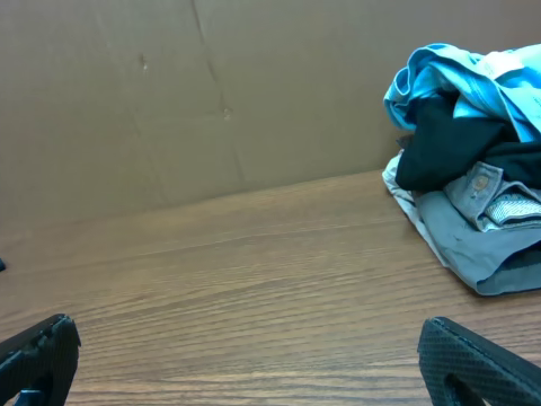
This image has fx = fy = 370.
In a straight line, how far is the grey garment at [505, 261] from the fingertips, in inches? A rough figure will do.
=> ~12 inches
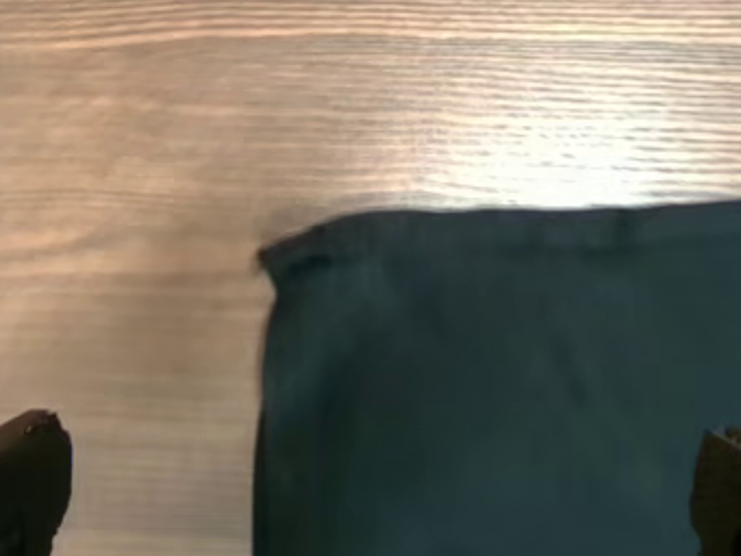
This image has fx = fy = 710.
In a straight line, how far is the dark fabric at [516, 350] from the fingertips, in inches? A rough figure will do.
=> ~8 inches
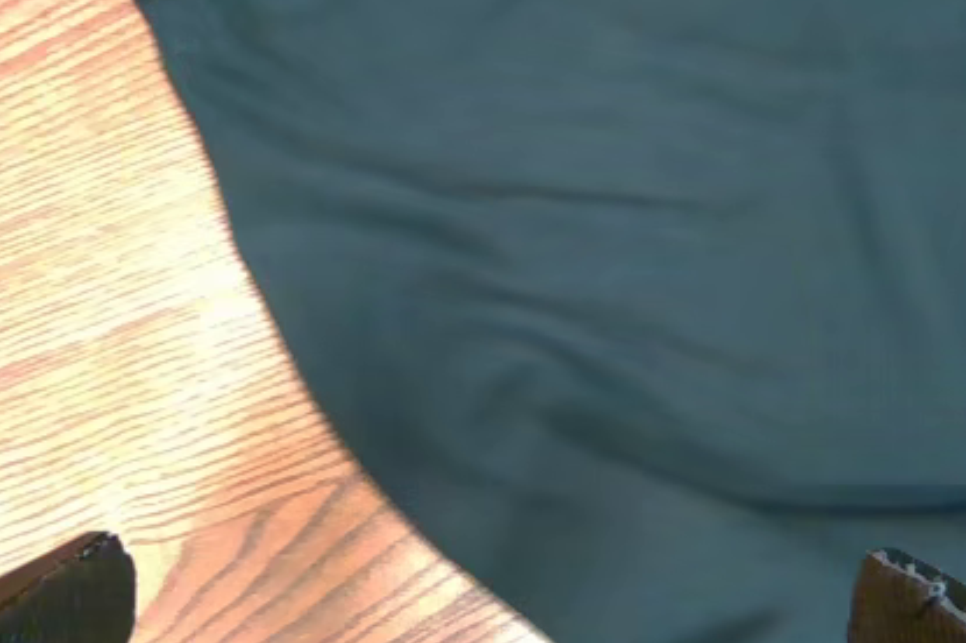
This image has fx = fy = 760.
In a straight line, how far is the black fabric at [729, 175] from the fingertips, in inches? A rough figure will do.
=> ~10 inches
